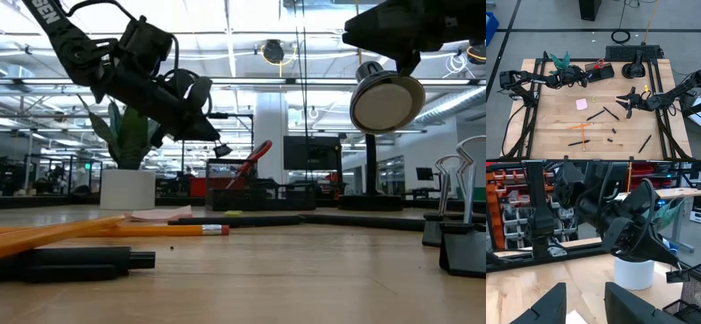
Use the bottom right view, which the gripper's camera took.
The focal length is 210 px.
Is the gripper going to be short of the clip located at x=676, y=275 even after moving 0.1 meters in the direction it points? yes
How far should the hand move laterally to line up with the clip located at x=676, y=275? Roughly 0.189 meters right.
